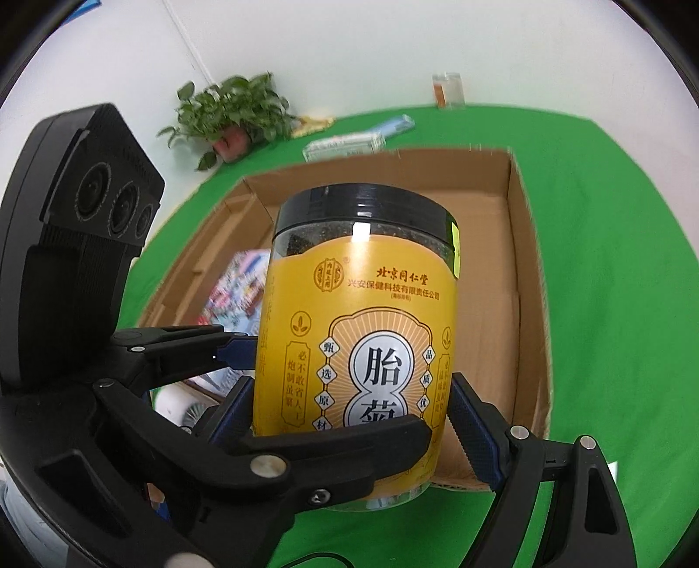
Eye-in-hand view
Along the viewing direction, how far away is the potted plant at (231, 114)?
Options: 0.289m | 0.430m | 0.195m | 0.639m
0.639m

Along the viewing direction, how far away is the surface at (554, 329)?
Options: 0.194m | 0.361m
0.194m

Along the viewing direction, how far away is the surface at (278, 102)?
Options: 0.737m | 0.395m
0.737m

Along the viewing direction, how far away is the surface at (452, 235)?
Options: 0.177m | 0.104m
0.104m

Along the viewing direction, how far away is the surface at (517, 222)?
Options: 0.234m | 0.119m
0.234m

